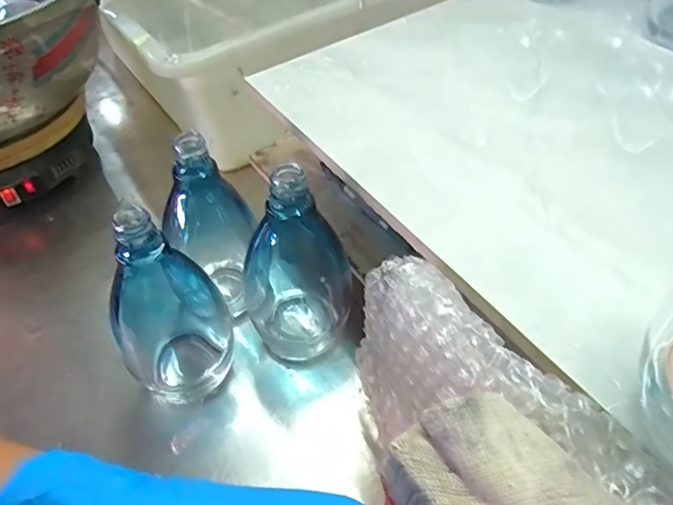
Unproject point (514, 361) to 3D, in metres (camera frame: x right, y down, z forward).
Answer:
(0.068, 0.042, 0.205)

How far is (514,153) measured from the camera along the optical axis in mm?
321

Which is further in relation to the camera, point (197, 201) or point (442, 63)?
point (442, 63)

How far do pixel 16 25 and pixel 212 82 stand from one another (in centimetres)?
16.1

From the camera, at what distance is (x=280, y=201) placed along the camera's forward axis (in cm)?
30.2

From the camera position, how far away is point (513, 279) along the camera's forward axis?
10.15 inches

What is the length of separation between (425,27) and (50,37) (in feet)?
1.05

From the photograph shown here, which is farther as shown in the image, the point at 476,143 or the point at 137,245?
the point at 476,143

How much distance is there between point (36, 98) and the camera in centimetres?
43.5

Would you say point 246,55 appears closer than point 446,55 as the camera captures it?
No

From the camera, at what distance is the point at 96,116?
0.67m

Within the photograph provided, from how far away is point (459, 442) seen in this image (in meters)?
0.18

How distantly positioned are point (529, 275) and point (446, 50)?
0.24 meters

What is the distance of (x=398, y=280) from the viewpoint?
252mm

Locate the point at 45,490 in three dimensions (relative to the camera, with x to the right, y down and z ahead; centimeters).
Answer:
(-9.7, 7.9, 16.3)

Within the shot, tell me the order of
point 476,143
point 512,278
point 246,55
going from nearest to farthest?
point 512,278, point 476,143, point 246,55

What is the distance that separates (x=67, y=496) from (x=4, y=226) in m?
0.43

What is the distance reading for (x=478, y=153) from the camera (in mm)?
324

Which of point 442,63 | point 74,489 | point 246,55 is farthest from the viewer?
point 246,55

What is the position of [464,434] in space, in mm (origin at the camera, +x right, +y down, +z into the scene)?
(43, 61, 176)

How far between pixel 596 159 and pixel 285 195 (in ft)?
0.59

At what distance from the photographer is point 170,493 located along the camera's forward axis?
0.539 feet

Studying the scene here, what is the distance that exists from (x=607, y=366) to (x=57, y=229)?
50.2 cm
